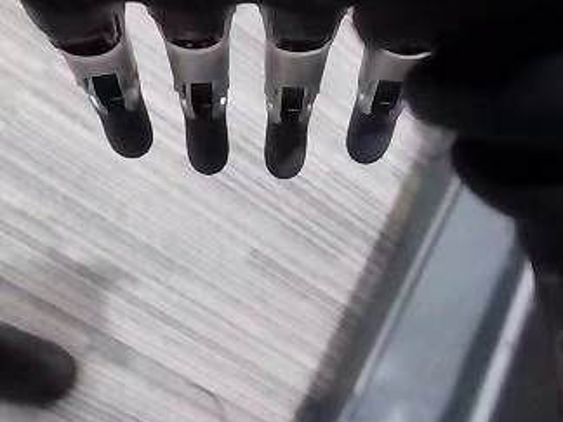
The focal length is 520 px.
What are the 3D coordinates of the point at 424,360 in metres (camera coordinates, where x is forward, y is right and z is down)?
(0.527, 0.146, 0.152)

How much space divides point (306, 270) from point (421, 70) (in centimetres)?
59.1

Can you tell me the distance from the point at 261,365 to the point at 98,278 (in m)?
0.208

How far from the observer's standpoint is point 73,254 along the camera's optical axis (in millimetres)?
561

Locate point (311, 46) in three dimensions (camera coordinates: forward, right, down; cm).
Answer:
(13.5, 0.7, -3.9)

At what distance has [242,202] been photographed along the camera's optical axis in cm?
65.1

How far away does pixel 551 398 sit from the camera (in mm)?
559

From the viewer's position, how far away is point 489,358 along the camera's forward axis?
551 millimetres

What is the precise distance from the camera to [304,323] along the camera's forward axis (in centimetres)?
63.5

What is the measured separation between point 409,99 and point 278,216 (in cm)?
58.8

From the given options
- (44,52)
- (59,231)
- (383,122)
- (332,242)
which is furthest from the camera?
(332,242)

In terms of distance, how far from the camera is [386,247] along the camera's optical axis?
27.97 inches

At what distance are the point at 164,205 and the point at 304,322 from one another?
217 mm

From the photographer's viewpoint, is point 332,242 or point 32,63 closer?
point 32,63

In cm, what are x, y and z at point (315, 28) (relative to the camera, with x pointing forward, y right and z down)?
(11.9, 0.7, -3.8)

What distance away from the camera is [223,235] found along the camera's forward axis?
630 mm

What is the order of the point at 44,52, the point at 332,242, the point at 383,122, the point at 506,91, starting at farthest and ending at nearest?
the point at 332,242 > the point at 44,52 > the point at 383,122 > the point at 506,91

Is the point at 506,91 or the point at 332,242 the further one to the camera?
the point at 332,242

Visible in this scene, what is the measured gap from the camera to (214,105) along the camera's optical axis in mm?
162

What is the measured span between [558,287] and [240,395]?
1.799ft

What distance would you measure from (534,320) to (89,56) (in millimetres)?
582

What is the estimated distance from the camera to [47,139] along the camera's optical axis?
58.6 cm

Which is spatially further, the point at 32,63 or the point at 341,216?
the point at 341,216
